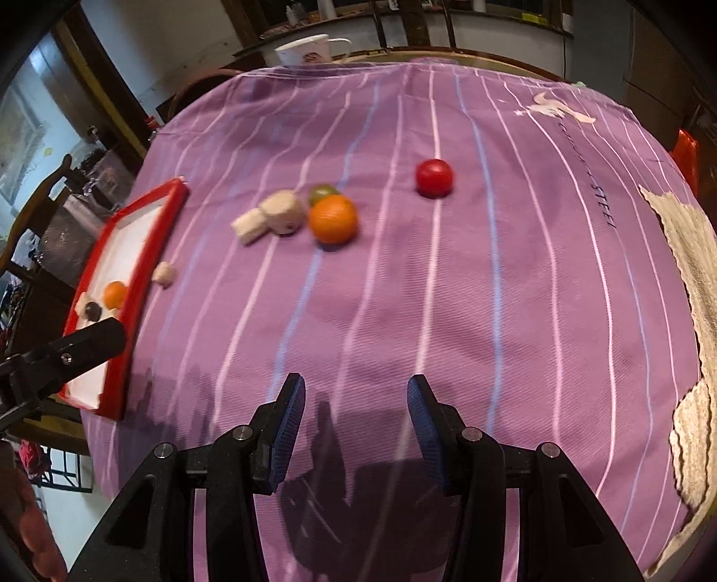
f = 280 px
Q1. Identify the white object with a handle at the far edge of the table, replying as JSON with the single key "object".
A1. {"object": "mug"}

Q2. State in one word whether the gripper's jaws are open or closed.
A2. Open

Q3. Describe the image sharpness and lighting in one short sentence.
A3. The image is slightly soft, with indoor lighting that casts the gripper's shadow on the cloth.

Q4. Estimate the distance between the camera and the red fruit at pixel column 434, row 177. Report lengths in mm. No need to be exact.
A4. 181

